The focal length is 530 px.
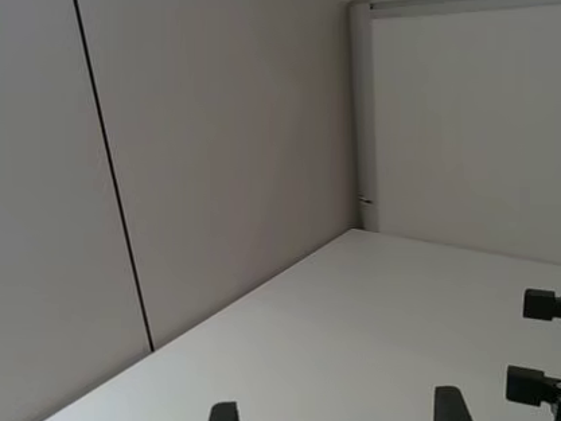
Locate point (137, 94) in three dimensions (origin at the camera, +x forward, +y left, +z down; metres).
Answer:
(0.535, 0.139, -0.113)

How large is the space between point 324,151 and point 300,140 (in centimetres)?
6.4

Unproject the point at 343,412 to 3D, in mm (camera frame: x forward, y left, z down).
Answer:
(458, -56, 179)

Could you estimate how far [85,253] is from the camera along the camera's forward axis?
0.512 m

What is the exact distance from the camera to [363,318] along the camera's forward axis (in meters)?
0.607

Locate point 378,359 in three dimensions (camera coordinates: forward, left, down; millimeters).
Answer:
(527, -100, 152)

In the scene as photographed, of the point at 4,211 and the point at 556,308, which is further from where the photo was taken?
the point at 4,211

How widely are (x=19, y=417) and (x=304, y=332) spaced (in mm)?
286

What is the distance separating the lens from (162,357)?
1.883 feet

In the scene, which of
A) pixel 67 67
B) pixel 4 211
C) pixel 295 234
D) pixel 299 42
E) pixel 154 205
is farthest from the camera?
pixel 295 234

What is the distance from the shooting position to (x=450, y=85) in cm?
71.2

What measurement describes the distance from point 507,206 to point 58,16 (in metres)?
0.574

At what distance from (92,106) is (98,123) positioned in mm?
16

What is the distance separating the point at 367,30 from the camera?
766mm

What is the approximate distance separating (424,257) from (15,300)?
0.517 meters

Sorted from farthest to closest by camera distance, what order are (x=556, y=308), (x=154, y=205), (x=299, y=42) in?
1. (x=299, y=42)
2. (x=154, y=205)
3. (x=556, y=308)

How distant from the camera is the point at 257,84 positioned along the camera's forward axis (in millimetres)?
667

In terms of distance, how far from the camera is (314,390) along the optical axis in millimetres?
491

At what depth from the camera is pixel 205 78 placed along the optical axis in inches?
23.64

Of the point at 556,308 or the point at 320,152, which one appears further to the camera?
the point at 320,152

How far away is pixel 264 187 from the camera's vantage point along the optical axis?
70.2 centimetres

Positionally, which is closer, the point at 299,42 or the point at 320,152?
the point at 299,42

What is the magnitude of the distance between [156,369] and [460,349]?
31.6cm
